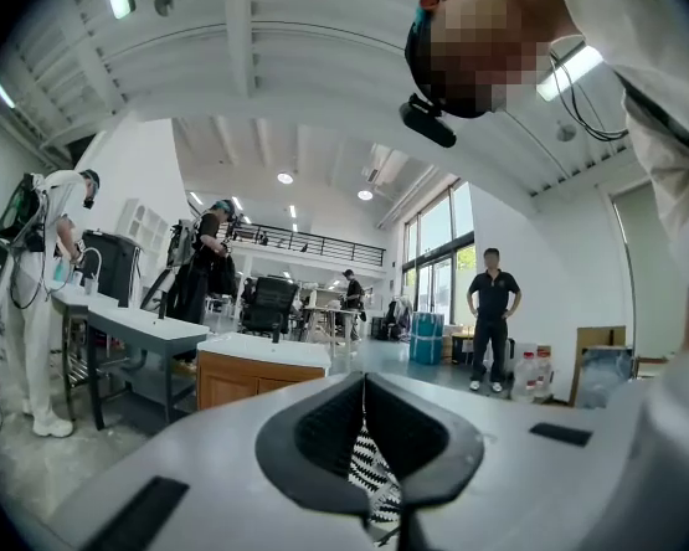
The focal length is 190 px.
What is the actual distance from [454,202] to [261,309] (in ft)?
17.16

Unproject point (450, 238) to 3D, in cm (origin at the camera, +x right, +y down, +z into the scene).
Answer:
(282.8, -101.2, 455.8)

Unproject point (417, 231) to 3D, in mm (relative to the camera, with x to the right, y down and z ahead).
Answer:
(2528, -1557, 6145)

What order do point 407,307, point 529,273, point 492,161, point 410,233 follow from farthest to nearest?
point 410,233
point 407,307
point 529,273
point 492,161

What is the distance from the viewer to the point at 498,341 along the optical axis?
63.23 inches

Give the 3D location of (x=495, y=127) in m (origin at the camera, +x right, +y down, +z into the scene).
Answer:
(1.502, -1.553, 1.268)

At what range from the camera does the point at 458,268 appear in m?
4.14

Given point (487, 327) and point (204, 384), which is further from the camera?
point (487, 327)

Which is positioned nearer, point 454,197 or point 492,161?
point 492,161

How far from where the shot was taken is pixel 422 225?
606.5 centimetres

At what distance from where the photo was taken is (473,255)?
3.72 m

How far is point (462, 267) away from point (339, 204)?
4869 millimetres

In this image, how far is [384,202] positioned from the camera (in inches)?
279.82

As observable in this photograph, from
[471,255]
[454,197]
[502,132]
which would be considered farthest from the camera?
[454,197]

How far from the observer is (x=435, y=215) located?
5.40m

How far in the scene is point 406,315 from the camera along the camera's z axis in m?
5.77

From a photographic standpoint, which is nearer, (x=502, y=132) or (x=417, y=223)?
(x=502, y=132)

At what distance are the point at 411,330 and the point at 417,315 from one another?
1.216ft

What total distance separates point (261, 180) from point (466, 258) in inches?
285.42

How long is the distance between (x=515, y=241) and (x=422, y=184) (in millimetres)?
3525

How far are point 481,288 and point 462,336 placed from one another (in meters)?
1.47

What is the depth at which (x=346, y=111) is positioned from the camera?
1450 millimetres

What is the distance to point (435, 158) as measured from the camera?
1.67m
